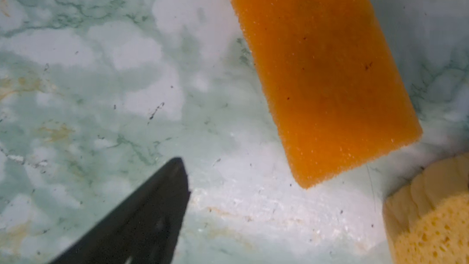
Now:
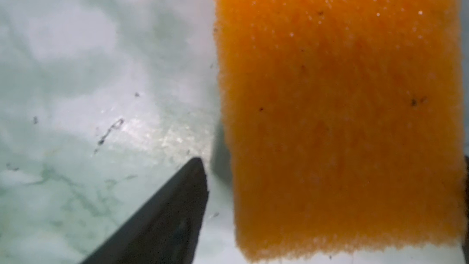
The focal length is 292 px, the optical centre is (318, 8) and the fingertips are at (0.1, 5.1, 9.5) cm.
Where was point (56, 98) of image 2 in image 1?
[126, 92]
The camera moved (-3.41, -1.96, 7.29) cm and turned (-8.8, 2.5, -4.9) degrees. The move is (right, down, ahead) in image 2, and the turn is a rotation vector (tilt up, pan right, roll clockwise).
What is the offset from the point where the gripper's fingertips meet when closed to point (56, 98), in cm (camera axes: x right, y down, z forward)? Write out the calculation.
Same point in image 1: (126, 92)
Lens distortion: small
Corrected for the turn = (126, 92) rotated by (8.8, -2.5, 4.9) degrees = (108, 30)
Disparity in y = 30 - 98 = -68 px
Pixels from centre = 30 - 8 = 22 px
Depth = (focal length × move down - pixels from centre × move ahead) / disparity = (292 × (-1.96) - 22 × 7.29) / (-68) = (-572.32 - 160.38) / (-68) = -732.7 / (-68) = 10.8 cm
Right of the camera ≈ -9.8 cm
Down from the camera ≈ 3.1 cm
From the fingertips = (right, down, depth) - fingertips = (-9.8, 3.1, 10.8) - (0.1, 5.1, 9.5) = (-9.9, -2.0, 1.3) cm
Would the fingertips close on that exact spot? no
